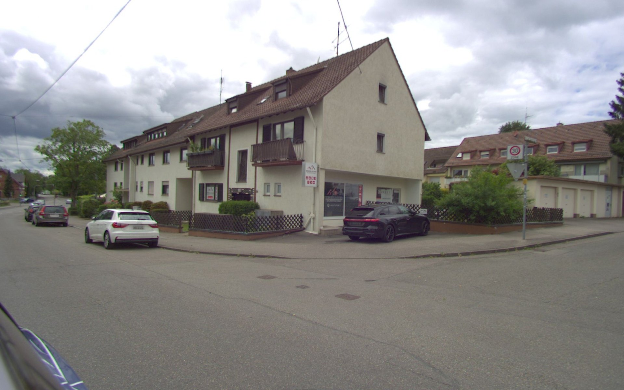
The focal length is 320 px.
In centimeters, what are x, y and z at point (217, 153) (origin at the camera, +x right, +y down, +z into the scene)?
(-588, -256, 2118)

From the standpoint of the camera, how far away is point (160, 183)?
29.7 meters

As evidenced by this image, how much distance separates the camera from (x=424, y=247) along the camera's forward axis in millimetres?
10223

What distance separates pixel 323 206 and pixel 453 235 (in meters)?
5.76

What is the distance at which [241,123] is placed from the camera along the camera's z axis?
20.2m

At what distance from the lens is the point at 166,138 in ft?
91.3

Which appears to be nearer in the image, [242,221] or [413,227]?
[413,227]

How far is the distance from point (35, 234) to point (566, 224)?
80.9ft

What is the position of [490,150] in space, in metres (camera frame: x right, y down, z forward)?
(27.55, -6.37, 48.63)

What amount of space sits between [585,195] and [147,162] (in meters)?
37.8

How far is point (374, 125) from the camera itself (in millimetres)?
17972

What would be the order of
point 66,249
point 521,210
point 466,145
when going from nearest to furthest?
point 66,249 < point 521,210 < point 466,145

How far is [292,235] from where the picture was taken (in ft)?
44.3

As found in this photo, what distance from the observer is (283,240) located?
39.1 feet

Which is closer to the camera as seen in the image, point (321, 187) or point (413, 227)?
point (413, 227)

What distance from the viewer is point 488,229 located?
1443 cm

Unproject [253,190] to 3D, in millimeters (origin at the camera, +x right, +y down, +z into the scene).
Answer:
(-3153, -178, 18964)

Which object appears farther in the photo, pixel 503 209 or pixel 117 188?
pixel 117 188

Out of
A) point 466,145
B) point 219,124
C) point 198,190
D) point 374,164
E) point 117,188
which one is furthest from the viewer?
point 466,145

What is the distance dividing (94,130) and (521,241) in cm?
5155

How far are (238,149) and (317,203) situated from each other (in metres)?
7.84

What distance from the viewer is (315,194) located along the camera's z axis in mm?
15296

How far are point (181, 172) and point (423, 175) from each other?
61.6 ft
